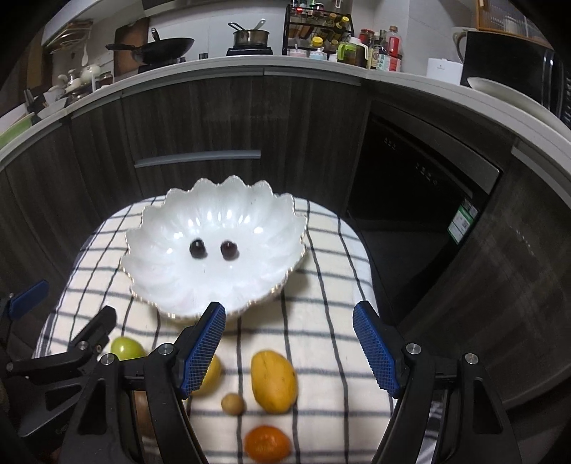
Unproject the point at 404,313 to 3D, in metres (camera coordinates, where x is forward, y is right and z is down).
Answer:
(0.553, 0.330, 0.193)

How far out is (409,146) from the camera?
0.489m

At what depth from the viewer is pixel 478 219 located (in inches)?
11.53

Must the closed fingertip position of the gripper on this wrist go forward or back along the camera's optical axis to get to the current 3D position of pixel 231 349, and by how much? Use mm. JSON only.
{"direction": "forward", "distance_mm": 119}

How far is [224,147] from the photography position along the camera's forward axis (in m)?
0.789

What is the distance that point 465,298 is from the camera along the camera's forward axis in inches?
12.69

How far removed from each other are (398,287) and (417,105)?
1.709 ft

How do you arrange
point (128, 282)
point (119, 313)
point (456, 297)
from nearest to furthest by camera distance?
1. point (119, 313)
2. point (128, 282)
3. point (456, 297)

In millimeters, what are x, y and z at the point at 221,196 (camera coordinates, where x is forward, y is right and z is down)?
(402, -131, -96)

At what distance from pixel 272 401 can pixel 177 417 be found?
174 millimetres

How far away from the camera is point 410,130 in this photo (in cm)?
46.5

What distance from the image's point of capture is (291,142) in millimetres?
797

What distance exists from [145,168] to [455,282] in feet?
3.794

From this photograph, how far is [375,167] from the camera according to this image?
0.699 metres

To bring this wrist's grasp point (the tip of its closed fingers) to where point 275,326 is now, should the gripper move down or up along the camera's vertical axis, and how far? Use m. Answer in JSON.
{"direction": "down", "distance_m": 0.068}

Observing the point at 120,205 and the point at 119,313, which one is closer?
the point at 119,313

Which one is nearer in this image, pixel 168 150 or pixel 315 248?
pixel 315 248

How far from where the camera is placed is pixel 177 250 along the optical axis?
34.8 cm

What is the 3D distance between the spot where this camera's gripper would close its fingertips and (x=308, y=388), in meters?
0.159

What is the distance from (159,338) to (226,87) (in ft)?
2.587

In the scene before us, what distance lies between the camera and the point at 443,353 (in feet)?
1.186

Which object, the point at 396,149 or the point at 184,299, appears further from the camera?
the point at 396,149

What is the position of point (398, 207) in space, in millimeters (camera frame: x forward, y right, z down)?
(586, 319, -113)

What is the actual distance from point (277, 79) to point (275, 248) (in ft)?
2.114

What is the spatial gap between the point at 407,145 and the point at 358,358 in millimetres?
541

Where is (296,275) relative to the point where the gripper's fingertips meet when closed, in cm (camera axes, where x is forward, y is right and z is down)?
(21.0, 0.9, 0.9)

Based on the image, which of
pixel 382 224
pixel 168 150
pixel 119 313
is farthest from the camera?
pixel 168 150
